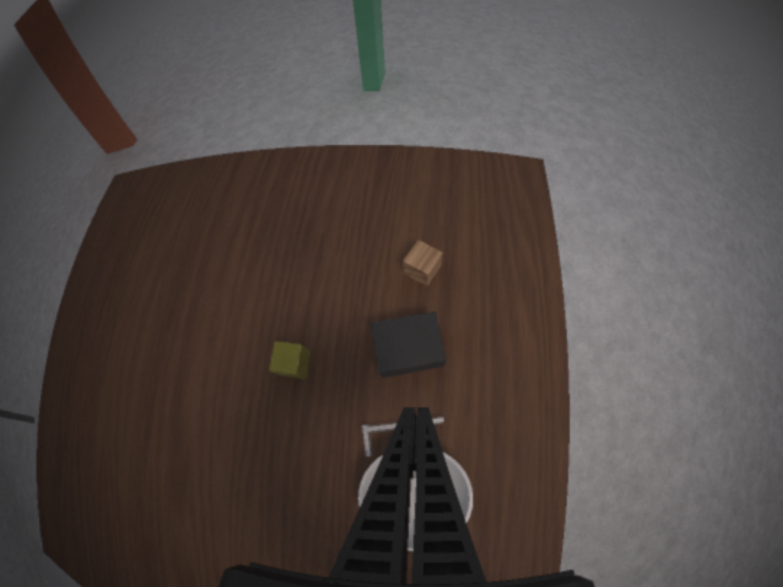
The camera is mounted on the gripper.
the hex key at pixel 383,428 up/down offset (gripper frame) (millimeters): down 133
the cube at pixel 290,360 L-R distance from jaws (millimeters): left 128
the hex key at pixel 383,428 L/R of the jaws: left
gripper move toward the spot at 471,435 (millimeters): right 47; down 146; forward 119
